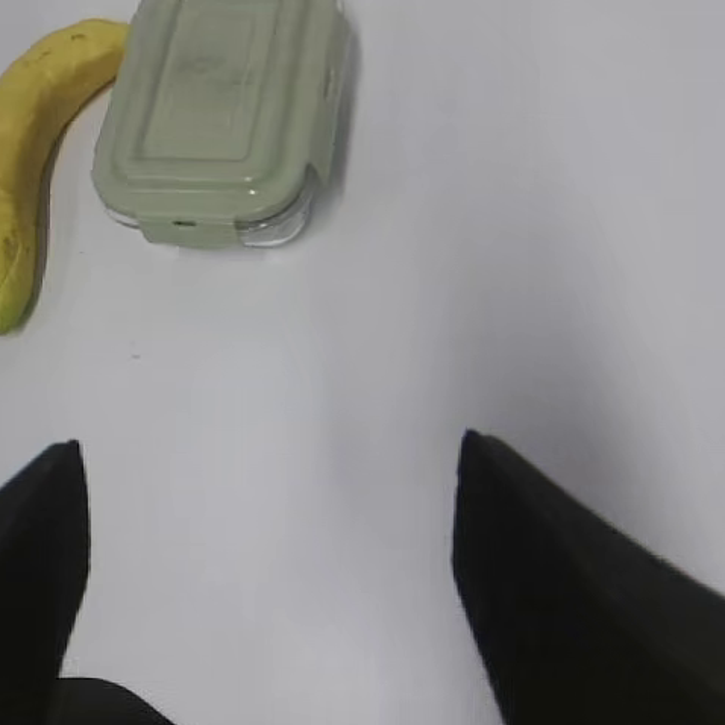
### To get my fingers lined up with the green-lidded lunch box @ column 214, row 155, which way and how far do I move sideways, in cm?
Left by 2.0 cm.

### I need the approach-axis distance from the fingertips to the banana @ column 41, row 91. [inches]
Around 12.7 in.

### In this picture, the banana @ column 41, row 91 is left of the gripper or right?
Left.

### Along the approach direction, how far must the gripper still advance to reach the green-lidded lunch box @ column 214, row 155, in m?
Around 0.229 m.

